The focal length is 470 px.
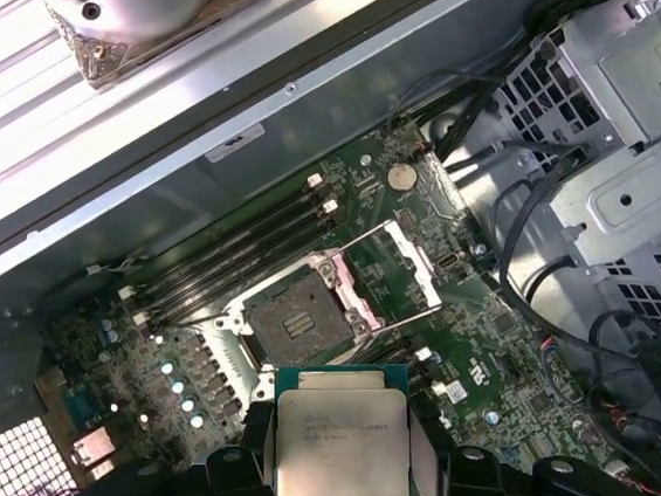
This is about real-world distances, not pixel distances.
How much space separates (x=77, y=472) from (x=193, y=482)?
0.759ft

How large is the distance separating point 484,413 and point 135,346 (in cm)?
24.5

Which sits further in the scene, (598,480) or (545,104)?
(545,104)

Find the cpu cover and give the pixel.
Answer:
[415, 266]

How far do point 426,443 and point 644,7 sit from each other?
0.261 metres

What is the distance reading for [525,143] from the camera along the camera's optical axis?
33.0cm

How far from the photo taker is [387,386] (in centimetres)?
16.4

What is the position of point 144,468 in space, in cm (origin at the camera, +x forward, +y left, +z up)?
(10.5, 4.3, -5.1)

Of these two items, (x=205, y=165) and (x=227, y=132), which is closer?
(x=227, y=132)

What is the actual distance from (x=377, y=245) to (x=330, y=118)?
10.3 centimetres

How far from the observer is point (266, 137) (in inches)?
9.15

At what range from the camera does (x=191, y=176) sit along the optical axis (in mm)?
221

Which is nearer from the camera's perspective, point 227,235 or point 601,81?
point 601,81

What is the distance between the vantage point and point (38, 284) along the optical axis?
0.247 meters

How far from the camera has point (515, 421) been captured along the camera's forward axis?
31.9 centimetres

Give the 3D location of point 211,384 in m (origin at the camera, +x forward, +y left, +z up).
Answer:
(0.312, 0.081, -0.092)

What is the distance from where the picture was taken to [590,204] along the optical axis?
0.246 metres

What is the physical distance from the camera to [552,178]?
0.257 metres
